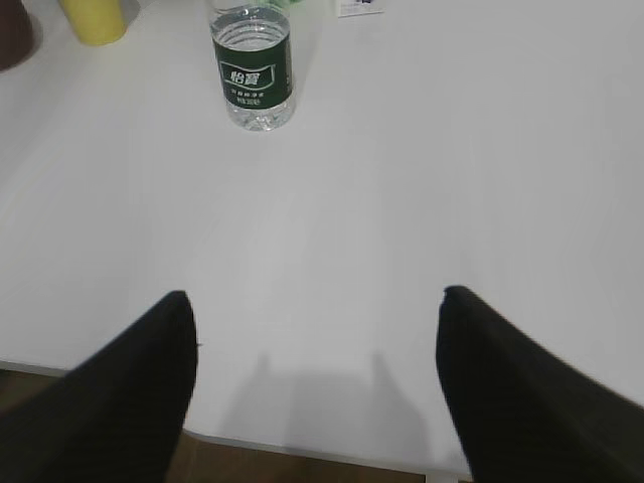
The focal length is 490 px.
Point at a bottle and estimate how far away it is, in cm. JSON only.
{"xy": [249, 29], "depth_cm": 34.2}
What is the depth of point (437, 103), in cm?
41.5
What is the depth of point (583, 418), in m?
0.069
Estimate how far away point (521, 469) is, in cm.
7.8
